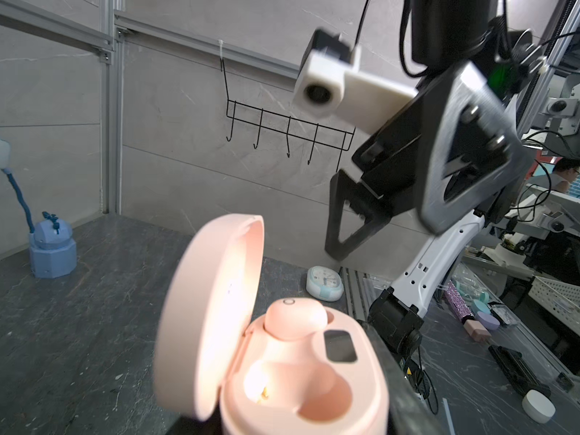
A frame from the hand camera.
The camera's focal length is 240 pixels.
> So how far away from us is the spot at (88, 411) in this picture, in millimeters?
335
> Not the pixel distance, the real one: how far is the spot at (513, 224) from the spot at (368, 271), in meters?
0.426
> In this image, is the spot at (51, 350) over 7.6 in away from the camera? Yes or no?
yes
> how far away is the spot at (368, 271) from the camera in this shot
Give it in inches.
30.3
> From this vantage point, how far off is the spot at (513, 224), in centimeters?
64.4
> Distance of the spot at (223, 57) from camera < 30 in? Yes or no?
yes
